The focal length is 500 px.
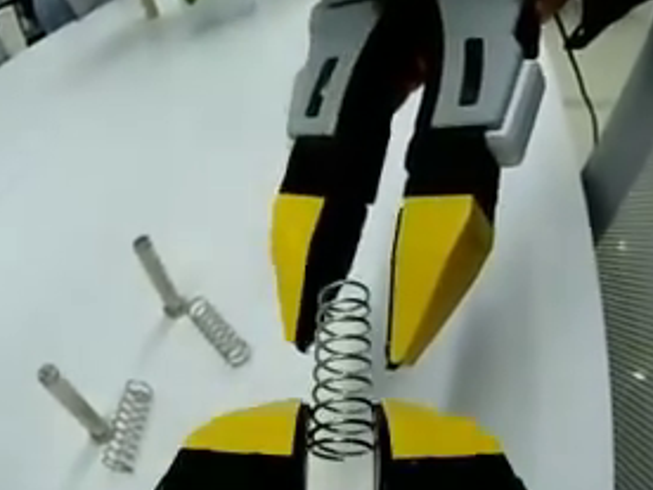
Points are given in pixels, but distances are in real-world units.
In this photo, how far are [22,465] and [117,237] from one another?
0.654 feet

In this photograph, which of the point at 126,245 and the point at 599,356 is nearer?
the point at 599,356

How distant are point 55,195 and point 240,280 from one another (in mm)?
262

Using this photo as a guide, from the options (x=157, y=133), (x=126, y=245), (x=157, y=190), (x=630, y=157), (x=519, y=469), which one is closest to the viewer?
(x=519, y=469)

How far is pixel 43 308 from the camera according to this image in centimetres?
32.8

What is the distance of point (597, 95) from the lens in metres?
1.912

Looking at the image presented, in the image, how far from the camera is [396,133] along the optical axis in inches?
16.36

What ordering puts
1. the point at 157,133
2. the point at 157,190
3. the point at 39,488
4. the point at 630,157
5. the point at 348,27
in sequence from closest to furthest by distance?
1. the point at 348,27
2. the point at 39,488
3. the point at 630,157
4. the point at 157,190
5. the point at 157,133

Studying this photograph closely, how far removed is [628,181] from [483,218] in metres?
0.218

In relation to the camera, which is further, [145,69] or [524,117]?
[145,69]

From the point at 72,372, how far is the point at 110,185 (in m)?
0.215

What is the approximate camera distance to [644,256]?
0.254 m

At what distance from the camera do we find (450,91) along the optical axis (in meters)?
0.144

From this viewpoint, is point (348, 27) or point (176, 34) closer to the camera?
point (348, 27)

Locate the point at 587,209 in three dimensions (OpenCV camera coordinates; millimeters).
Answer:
(187, -21, 324)

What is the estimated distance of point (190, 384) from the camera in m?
0.264

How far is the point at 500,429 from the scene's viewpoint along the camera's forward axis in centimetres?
21.2

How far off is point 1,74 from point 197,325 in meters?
1.039

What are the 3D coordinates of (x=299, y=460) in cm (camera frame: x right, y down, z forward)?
(-0.5, 4.1, 8.9)

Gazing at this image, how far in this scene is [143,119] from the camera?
1.783ft

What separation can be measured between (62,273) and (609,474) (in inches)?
14.98

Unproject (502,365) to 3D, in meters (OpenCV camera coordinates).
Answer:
(0.087, 0.063, 0.237)

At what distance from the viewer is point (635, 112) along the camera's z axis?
279 millimetres
